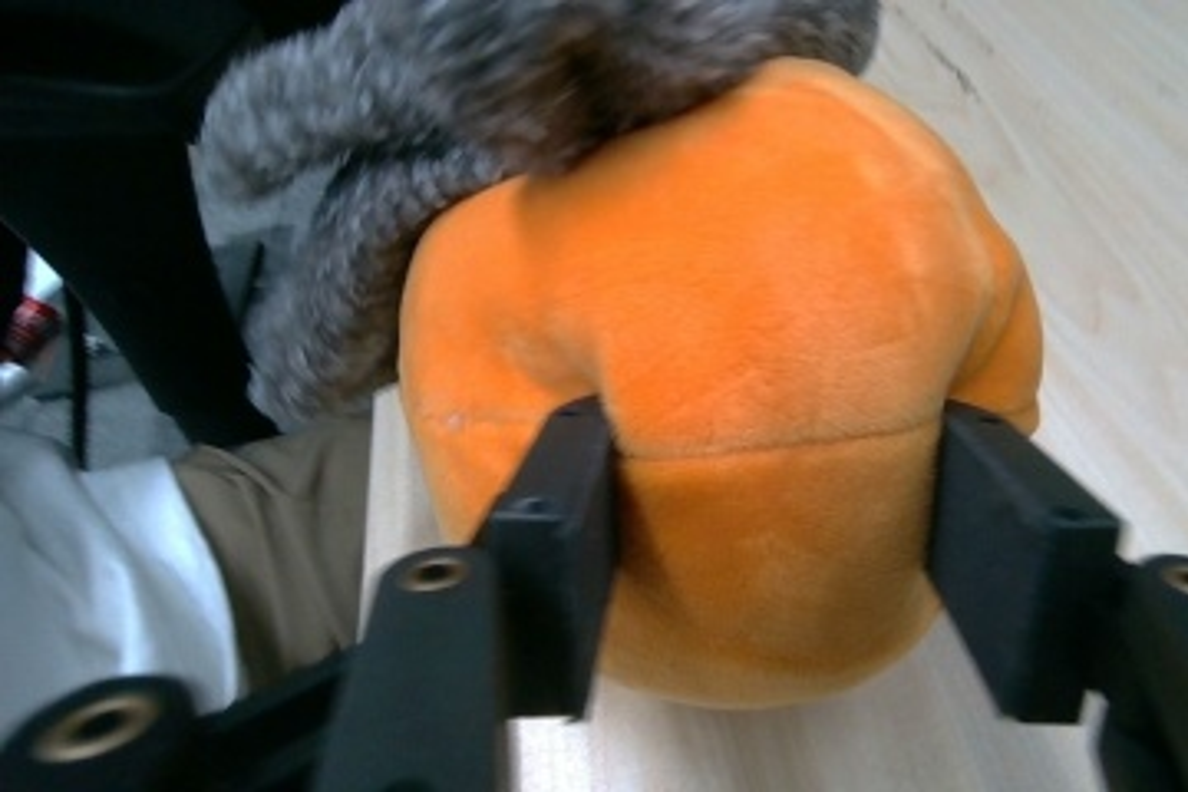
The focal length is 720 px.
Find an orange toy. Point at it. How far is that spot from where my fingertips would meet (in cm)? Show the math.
Where the fingertips would meet: at (756, 438), depth ~ 11.2 cm
Orange toy: at (754, 278), depth ~ 8.4 cm
Ahead = object depth - fingertip depth = 8.4 - 11.2 = -2.8 cm
Right of the fingertips ~ -0.2 cm
Down from the fingertips ~ -2.0 cm
Distance = sqrt(ahead**2 + right**2 + down**2) = sqrt((-2.8)**2 + (-0.2)**2 + (-2.0)**2) = 3.4 cm
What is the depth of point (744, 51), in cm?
9.2
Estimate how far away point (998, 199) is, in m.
0.280
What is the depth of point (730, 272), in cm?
8.5
